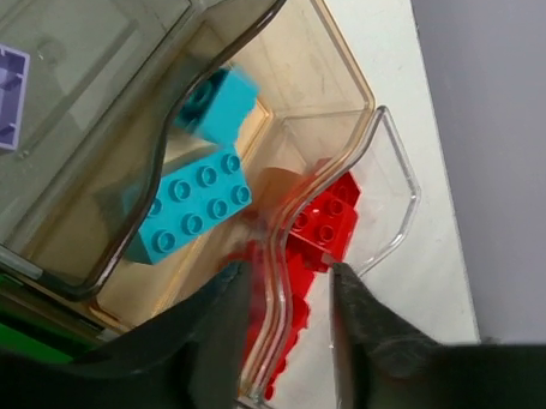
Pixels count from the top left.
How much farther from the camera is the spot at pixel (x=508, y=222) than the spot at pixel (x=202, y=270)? 30.1 centimeters.
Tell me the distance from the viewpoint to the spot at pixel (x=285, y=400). 29.4 centimeters.
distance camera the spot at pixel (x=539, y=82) 44.4 centimeters.
